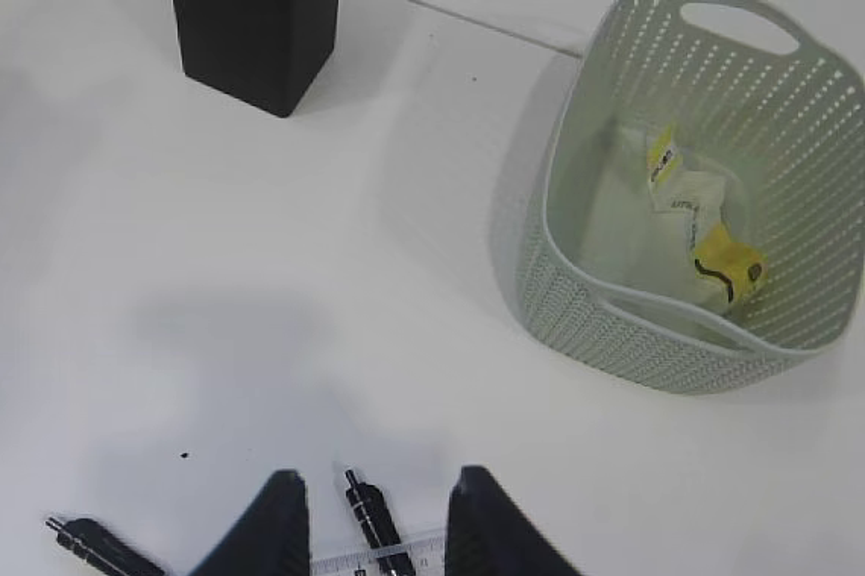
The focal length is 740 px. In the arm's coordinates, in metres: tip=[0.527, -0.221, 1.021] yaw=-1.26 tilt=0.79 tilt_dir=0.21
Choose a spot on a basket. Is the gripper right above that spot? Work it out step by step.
Basket: pixel (607, 326)
Going straight down, the gripper lands at: (316, 573)
Offset right in the image ≈ 0.134 m
Offset up in the image ≈ 0.106 m
Image right, in the arm's axes = (cos(yaw), sin(yaw)) = (cos(-1.26), sin(-1.26)) = (0.306, -0.952)
Image up, in the arm's axes = (-sin(yaw), cos(yaw)) = (0.952, 0.306)
Move = offset right * image right + offset up * image up = 0.134 * (0.306, -0.952) + 0.106 * (0.952, 0.306) = (0.142, -0.095) m
Target = tip + move = (0.527, -0.221) + (0.142, -0.095) = (0.669, -0.316) m
Length of the move = sqrt(0.142^2 + (-0.095)^2) = 0.171 m
Lined up (within 0.02 m)? 0.171 >= 0.02, so no
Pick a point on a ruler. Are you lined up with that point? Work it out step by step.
Ruler: pixel (364, 572)
Going straight down, the gripper lands at: (316, 573)
Offset right in the image ≈ 0.022 m
Offset up in the image ≈ 0.000 m
Image right, in the arm's axes = (cos(yaw), sin(yaw)) = (cos(-1.26), sin(-1.26)) = (0.306, -0.952)
Image up, in the arm's axes = (-sin(yaw), cos(yaw)) = (0.952, 0.306)
Move = offset right * image right + offset up * image up = 0.022 * (0.306, -0.952) + 0.000 * (0.952, 0.306) = (0.007, -0.021) m
Target = tip + move = (0.527, -0.221) + (0.007, -0.021) = (0.534, -0.242) m
Length of the move = sqrt(0.007^2 + (-0.021)^2) = 0.022 m
Lined up (within 0.02 m)? 0.022 >= 0.02, so no
